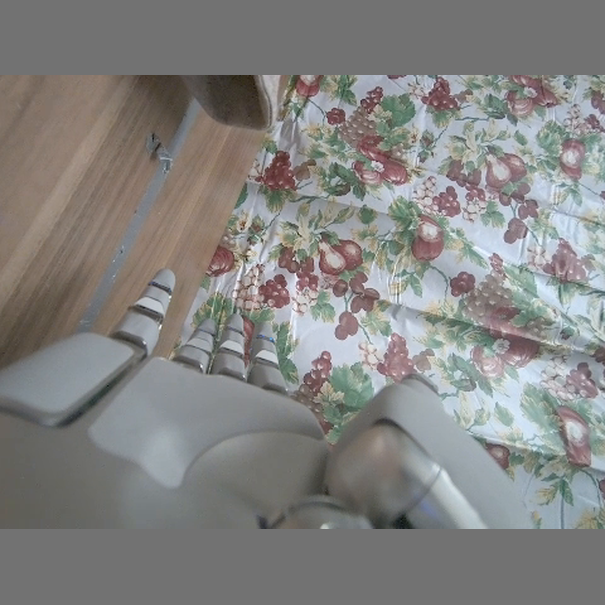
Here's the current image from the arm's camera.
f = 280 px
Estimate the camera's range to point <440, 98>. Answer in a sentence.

From the lens, point <440, 98> is about 67.7 cm away.

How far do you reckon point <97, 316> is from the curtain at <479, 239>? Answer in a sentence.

The Euclidean distance from point <97, 316> to the curtain at <479, 239> measures 66.9 cm.

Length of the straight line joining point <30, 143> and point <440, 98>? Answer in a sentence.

The actual distance between point <30, 143> and point <440, 98> is close to 78.7 cm.

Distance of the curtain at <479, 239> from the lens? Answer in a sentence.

The curtain at <479, 239> appears at a camera distance of 60.7 cm.

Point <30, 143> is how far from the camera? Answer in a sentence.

Looking through the camera, point <30, 143> is about 13.0 cm away.

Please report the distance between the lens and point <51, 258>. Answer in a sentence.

The estimated depth of point <51, 258> from the camera is 16.2 cm.

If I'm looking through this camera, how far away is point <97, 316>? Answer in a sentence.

In this image, the depth of point <97, 316> is roughly 22.7 cm.

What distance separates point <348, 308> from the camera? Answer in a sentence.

As far as I can tell, point <348, 308> is 54.1 cm from the camera.

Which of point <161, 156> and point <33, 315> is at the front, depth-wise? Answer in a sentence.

Depth-wise, of point <161, 156> and point <33, 315>, the nearer is point <33, 315>.

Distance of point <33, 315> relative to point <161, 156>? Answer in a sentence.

In the real scene, point <161, 156> and point <33, 315> are separated by 15.7 cm, point to point.

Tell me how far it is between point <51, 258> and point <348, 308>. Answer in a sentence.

The segment joining point <51, 258> and point <348, 308> has a length of 45.0 cm.

